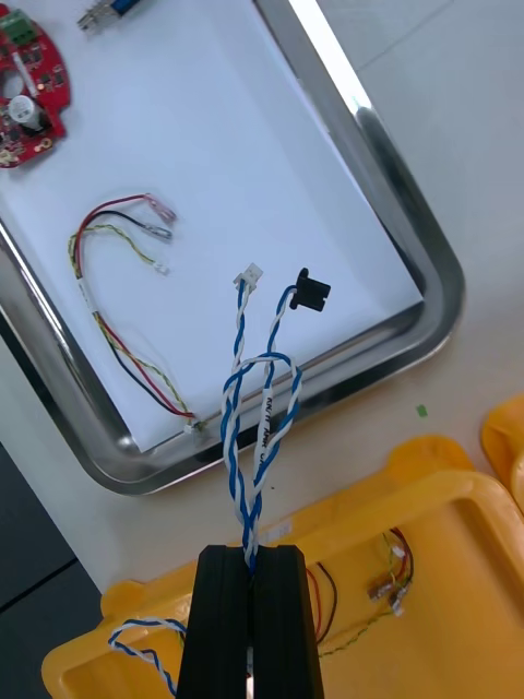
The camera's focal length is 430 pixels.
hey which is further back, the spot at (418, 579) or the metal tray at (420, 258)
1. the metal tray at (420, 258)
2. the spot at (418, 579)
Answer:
2
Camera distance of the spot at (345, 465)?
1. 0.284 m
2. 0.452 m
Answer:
1
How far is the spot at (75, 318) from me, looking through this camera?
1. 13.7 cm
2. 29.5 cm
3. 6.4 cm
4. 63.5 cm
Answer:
2
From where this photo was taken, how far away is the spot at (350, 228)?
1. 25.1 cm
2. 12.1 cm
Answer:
1
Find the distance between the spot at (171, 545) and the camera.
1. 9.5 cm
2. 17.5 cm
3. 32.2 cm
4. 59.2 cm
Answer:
3
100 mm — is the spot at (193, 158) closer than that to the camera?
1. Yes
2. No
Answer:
2
